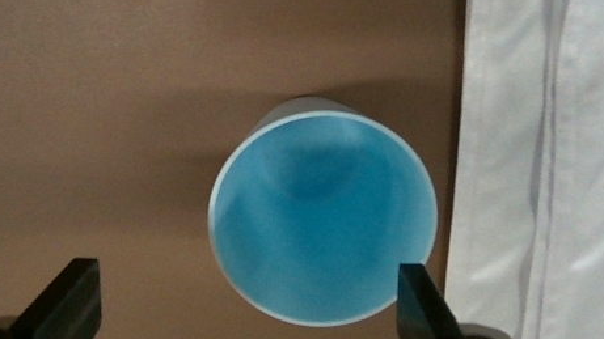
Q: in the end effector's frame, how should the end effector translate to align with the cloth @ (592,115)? Move 16.1 cm to the right and 4.5 cm up.
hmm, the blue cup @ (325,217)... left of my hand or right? Right, no doubt.
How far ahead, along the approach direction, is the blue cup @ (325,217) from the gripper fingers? 7.7 cm from the fingertips.
